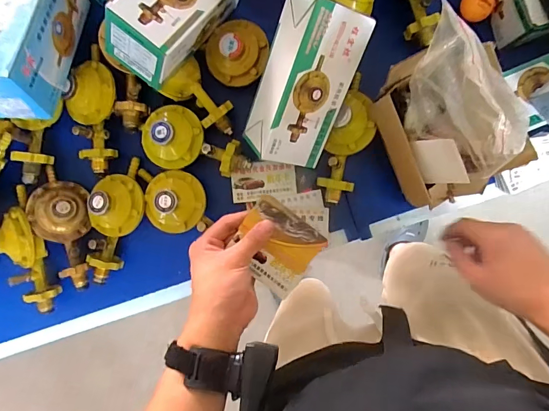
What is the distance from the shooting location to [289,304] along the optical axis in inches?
31.01

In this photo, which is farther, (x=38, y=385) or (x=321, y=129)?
(x=38, y=385)

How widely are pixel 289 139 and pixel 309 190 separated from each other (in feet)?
0.35

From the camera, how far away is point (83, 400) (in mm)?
1441

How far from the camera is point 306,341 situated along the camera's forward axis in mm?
538

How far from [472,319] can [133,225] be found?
1.490 feet

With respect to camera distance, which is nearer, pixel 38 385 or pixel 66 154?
pixel 66 154

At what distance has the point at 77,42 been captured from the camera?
1.636 feet

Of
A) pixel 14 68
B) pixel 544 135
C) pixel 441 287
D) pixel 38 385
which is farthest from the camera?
pixel 38 385

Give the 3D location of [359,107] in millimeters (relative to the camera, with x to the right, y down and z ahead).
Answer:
(108, -124, 491)

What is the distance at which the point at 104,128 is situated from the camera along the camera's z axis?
20.85 inches

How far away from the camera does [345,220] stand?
54.1 centimetres

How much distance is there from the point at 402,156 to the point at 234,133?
0.721 feet

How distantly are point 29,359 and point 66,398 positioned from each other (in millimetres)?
198

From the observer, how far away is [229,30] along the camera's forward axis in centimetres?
49.5

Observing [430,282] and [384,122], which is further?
[430,282]

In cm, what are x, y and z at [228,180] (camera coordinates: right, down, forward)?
(-6.4, -3.5, 53.5)

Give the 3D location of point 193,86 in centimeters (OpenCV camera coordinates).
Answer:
(-10.4, -15.4, 49.9)

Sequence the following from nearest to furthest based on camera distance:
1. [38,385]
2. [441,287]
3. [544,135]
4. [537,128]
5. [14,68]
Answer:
[14,68] < [537,128] < [544,135] < [441,287] < [38,385]

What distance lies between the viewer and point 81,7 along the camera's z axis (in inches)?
19.78

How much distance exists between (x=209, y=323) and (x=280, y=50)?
0.30 m

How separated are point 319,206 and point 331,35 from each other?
0.22 meters

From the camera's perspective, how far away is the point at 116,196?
51.0 cm
